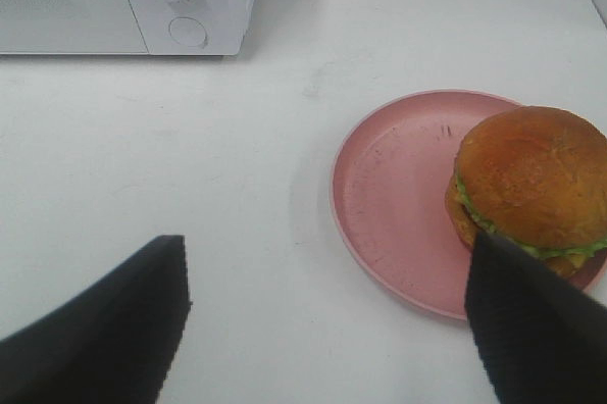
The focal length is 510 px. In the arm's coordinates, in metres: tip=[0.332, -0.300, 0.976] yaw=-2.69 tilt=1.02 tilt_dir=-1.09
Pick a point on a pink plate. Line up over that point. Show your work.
Pink plate: pixel (399, 191)
Going straight down, the gripper lands: below the image
Error right in the image ≈ 0.057 m
Error up in the image ≈ 0.177 m
Image right, in the arm's axes = (cos(yaw), sin(yaw)) = (cos(-2.69), sin(-2.69)) = (-0.900, -0.436)
Image up, in the arm's axes = (-sin(yaw), cos(yaw)) = (0.436, -0.900)
Move = error right * image right + error up * image up = 0.057 * (-0.900, -0.436) + 0.177 * (0.436, -0.900) = (0.026, -0.184) m
Goal = tip + move = (0.332, -0.300) + (0.026, -0.184) = (0.358, -0.484) m
Length of the move = sqrt(0.026^2 + (-0.184)^2) = 0.186 m
Lined up to begin with (within 0.02 m)? 0.186 >= 0.02, so no
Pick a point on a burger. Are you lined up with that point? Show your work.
Burger: pixel (542, 178)
Going straight down, the gripper lands: below the image
Error right in the image ≈ 0.130 m
Error up in the image ≈ 0.123 m
Image right, in the arm's axes = (cos(yaw), sin(yaw)) = (cos(-2.69), sin(-2.69)) = (-0.900, -0.436)
Image up, in the arm's axes = (-sin(yaw), cos(yaw)) = (0.436, -0.900)
Move = error right * image right + error up * image up = 0.130 * (-0.900, -0.436) + 0.123 * (0.436, -0.900) = (-0.063, -0.167) m
Goal = tip + move = (0.332, -0.300) + (-0.063, -0.167) = (0.269, -0.467) m
Length of the move = sqrt((-0.063)^2 + (-0.167)^2) = 0.178 m
Lined up (within 0.02 m)? 0.178 >= 0.02, so no
